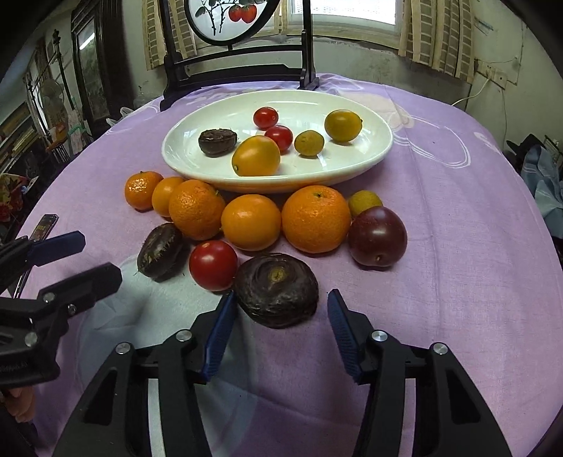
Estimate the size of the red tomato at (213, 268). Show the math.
Real size ≈ 2.9 cm
Opposite edges: (213, 240), (213, 291)
Size in the image = 291 - 240 = 51 px
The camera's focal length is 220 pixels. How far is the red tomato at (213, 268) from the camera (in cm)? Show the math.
Distance from the camera = focal length * real size / size in the image = 220 * 2.9 / 51 = 12.5 cm
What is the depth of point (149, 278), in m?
0.138
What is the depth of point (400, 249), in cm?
11.7
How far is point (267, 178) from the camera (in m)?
0.136
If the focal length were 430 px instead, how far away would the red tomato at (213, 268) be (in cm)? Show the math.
Distance from the camera = focal length * real size / size in the image = 430 * 2.9 / 51 = 24.5 cm
